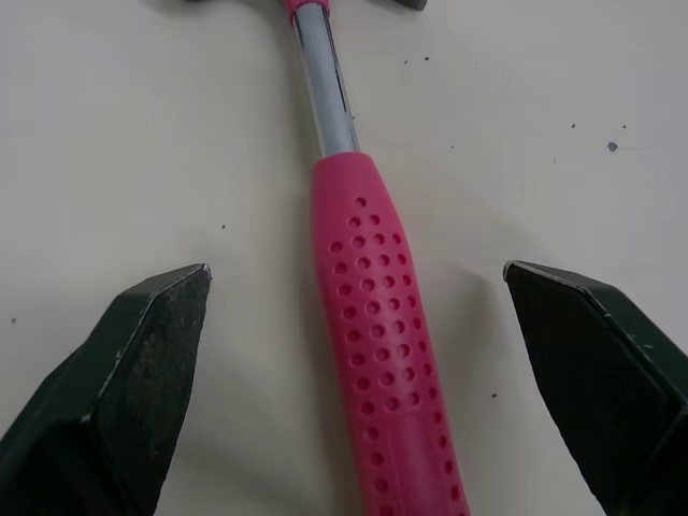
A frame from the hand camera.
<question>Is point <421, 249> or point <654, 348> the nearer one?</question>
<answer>Point <654, 348></answer>
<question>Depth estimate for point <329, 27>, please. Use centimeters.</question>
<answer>11.3 cm</answer>
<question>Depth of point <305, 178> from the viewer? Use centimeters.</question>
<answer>10.7 cm</answer>
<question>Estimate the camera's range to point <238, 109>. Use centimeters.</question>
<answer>11.1 cm</answer>
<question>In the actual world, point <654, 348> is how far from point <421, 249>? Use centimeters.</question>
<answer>5.4 cm</answer>
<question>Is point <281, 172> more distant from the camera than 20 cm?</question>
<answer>No</answer>
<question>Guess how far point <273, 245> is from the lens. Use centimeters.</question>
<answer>10.3 cm</answer>
